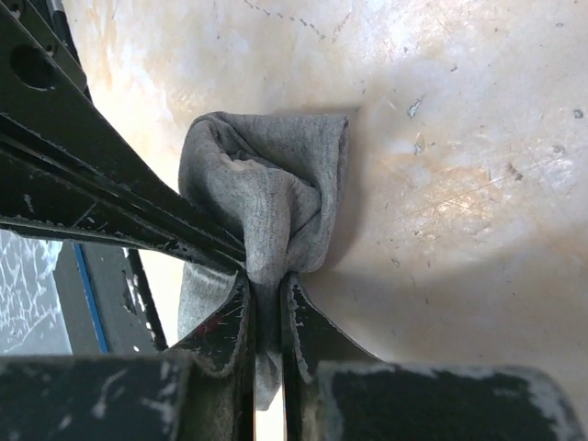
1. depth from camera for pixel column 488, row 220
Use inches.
4.2 in
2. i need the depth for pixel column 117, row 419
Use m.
0.030 m
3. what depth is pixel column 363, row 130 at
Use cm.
12.9 cm
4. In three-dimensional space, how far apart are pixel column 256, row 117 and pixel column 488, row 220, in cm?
8.3 cm
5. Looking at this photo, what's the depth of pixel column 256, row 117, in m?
0.142 m
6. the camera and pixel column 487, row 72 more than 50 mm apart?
yes
